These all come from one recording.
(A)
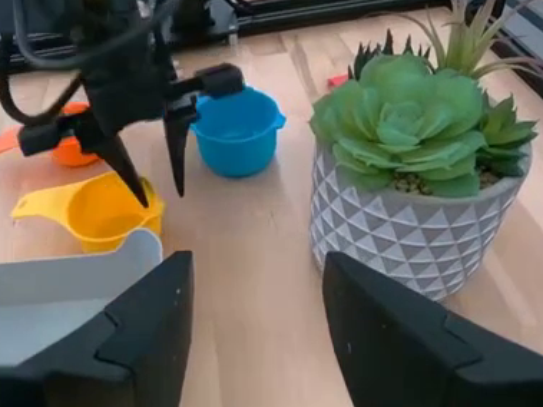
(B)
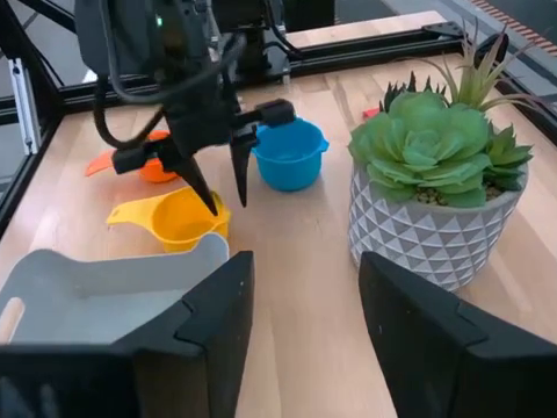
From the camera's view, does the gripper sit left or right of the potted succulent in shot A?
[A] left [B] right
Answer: A
